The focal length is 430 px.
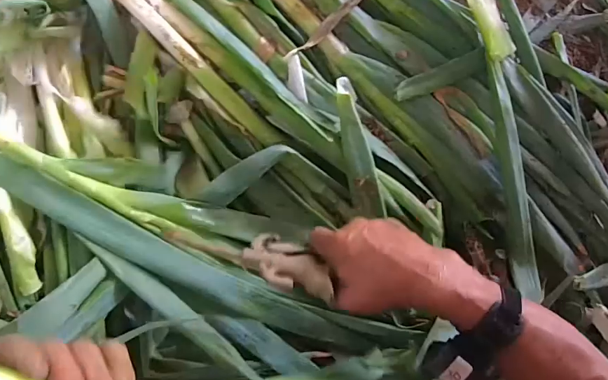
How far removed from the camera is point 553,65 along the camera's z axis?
0.667 metres

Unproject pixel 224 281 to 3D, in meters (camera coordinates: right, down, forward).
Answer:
(-0.092, 0.109, 0.497)

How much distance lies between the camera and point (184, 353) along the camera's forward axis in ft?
1.745

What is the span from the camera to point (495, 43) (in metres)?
0.545

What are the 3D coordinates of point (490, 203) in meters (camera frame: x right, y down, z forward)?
(0.278, 0.020, 0.594)

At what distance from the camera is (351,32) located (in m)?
0.566

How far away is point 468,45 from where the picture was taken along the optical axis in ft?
1.944

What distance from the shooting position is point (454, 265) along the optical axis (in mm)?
344

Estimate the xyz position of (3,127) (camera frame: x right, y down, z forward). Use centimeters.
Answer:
(-36.2, -7.9, 42.9)

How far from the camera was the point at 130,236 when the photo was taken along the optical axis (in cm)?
46.0

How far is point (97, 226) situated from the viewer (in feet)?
1.461

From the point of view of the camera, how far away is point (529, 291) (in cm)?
53.8
